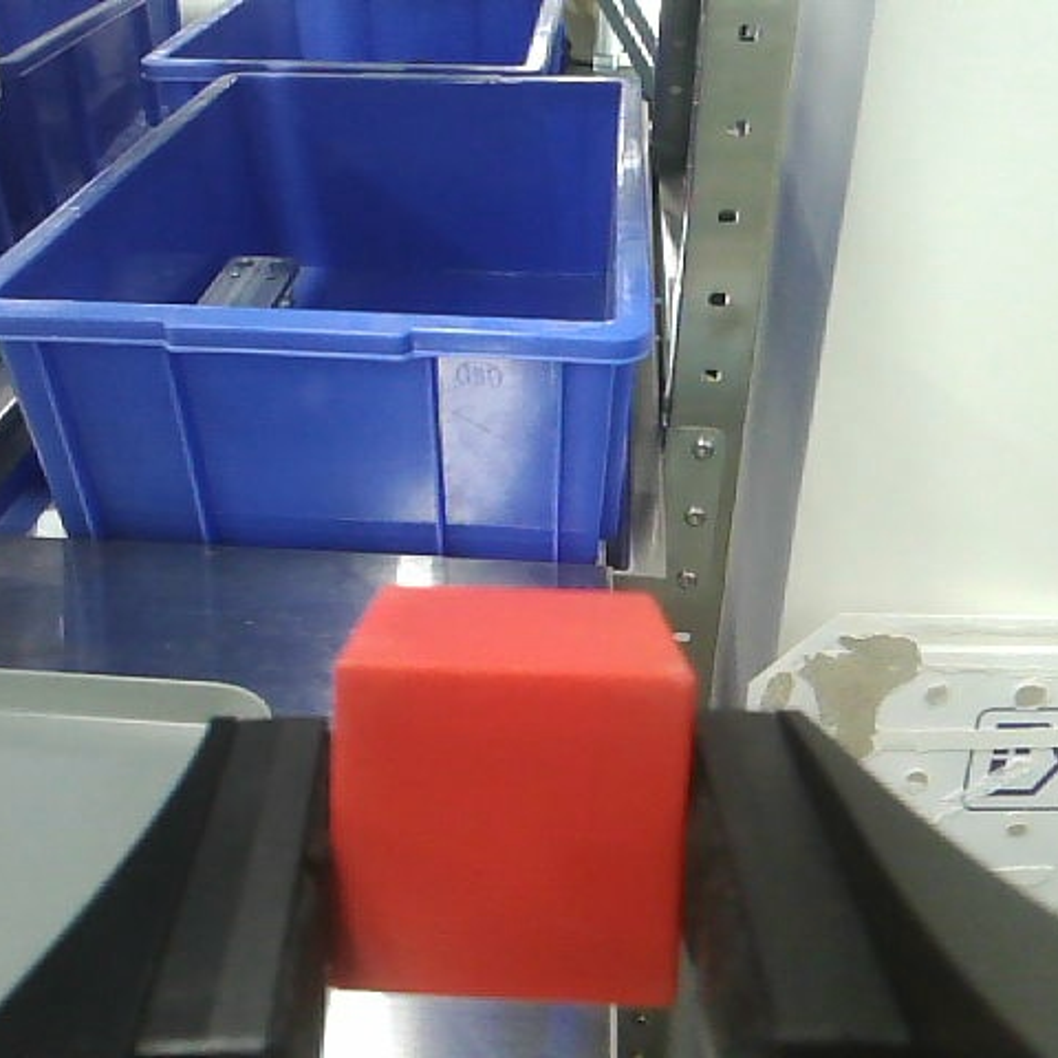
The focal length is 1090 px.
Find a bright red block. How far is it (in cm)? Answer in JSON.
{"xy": [510, 796], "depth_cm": 10.3}
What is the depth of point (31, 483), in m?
0.759
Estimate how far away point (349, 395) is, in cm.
54.5
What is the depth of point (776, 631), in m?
0.833
